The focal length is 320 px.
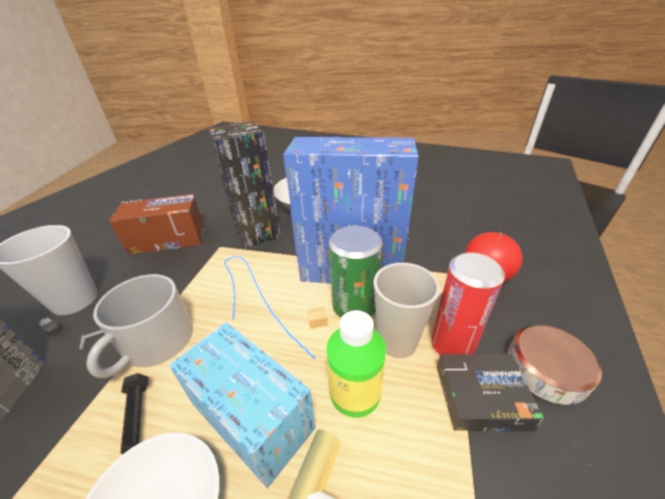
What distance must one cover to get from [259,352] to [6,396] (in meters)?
0.301

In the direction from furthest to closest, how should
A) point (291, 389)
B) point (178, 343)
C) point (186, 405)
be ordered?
point (178, 343) > point (186, 405) > point (291, 389)

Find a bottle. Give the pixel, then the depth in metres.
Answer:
(355,365), 0.288 metres

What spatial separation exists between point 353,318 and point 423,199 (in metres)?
0.490

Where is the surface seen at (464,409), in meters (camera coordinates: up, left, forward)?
(-0.159, -0.132, 0.315)

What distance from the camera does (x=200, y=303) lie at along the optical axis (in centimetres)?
48.0

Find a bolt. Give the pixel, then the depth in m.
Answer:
[132, 410], 0.335 m

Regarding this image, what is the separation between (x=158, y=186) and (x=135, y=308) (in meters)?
0.478

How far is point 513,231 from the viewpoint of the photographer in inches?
23.69

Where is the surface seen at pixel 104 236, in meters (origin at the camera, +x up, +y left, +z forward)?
(0.026, 0.457, 0.634)

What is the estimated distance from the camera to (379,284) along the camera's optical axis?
371 millimetres

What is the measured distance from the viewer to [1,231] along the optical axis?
66.2cm

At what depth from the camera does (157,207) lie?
22.36 inches

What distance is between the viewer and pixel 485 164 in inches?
33.41

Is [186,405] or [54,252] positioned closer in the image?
[186,405]

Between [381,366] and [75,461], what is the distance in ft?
1.047

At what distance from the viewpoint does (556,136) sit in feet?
4.498

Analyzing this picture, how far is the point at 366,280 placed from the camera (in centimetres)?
39.1

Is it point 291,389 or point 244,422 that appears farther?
point 291,389

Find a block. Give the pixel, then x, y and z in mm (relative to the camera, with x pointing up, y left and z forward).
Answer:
(317, 317), at (-92, 20, 427)
